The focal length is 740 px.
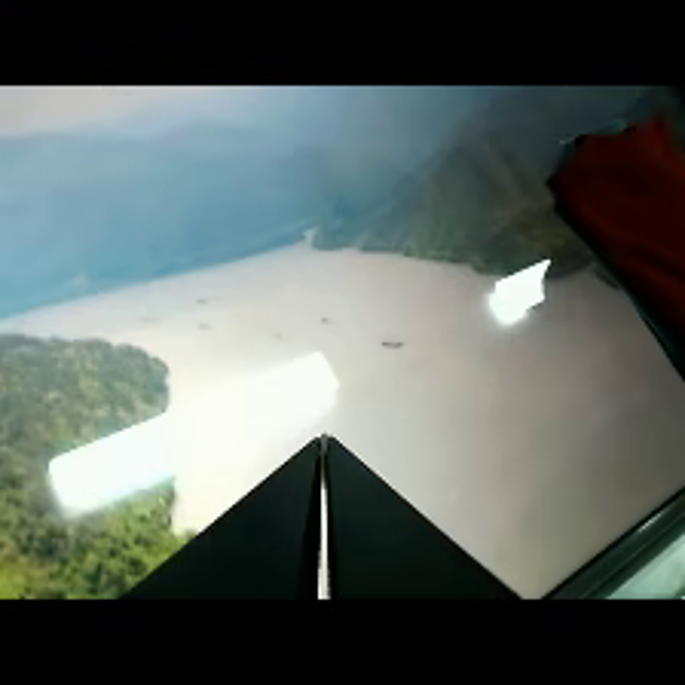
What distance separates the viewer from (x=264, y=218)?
657 mm

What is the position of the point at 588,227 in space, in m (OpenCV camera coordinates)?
(0.294, -0.139, 0.802)

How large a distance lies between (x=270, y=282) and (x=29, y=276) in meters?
0.194

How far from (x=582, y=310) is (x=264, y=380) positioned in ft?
1.176

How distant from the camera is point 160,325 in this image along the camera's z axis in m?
0.580

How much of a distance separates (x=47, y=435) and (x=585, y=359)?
50.4 centimetres

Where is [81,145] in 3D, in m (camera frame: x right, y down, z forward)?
(-0.202, -0.177, 0.622)

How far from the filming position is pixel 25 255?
0.565 m

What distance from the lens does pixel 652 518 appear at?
2.230 feet

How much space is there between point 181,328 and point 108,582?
200 millimetres

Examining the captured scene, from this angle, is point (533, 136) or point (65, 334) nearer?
point (65, 334)

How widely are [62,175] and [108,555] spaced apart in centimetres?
31.0

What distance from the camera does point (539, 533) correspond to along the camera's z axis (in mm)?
631

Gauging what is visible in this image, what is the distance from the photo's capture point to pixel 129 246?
1.967ft

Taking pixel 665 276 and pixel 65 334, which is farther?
pixel 665 276

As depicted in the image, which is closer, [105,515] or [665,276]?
[105,515]

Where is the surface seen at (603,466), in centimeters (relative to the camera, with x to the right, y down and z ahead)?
(26.6, 10.5, 68.6)

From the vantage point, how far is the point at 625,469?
0.694 m

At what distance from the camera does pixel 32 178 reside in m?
0.594

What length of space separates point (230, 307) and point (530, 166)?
40.5 centimetres

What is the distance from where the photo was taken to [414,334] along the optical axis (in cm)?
66.4
